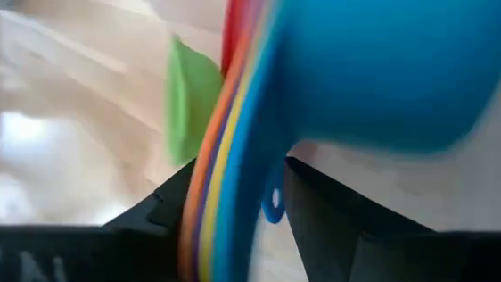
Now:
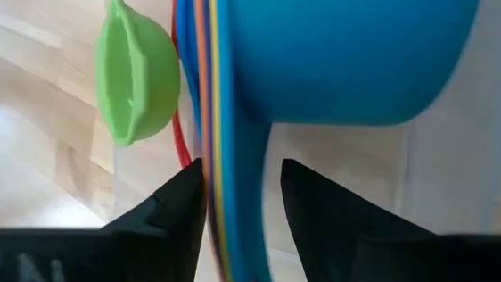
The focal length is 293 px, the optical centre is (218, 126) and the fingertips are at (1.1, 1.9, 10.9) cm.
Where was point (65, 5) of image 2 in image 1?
[133, 38]
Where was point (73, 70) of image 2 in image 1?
[135, 94]
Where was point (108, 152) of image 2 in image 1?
[164, 171]
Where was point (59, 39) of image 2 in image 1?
[124, 66]
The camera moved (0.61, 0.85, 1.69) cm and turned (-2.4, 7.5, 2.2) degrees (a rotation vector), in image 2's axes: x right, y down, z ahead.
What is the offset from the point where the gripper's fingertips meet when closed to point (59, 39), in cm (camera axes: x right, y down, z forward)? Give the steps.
In image 1: (124, 66)
Lens distortion: small
Corrected for the turn = (124, 66) rotated by (2.4, -7.5, -2.2) degrees = (76, 54)
Parallax in x = 76 - 59 = 17 px
Pixels from centre = 76 - 218 = -142 px
Depth = (focal length · move right - pixels from centre · move ahead) / parallax = (293 · 0.61 - (-142) · 1.69) / 17 = (178.73 - (-239.98)) / 17 = 418.71 / 17 = 24.6 cm
Right of the camera ≈ -13.5 cm
Down from the camera ≈ -7.3 cm
Offset = (right, down, depth) - fingertips = (-13.5, -7.3, 24.6) - (1.1, 1.9, 10.9) = (-14.6, -9.2, 13.7) cm
Would the fingertips close on that exact spot? no
